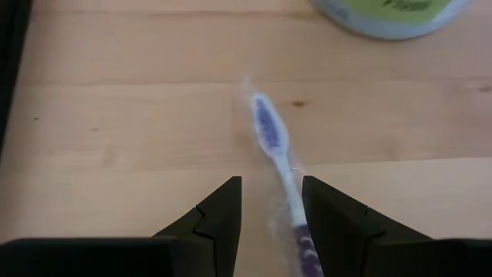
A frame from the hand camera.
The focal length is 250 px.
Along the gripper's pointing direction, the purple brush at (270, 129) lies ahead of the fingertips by 2 cm.
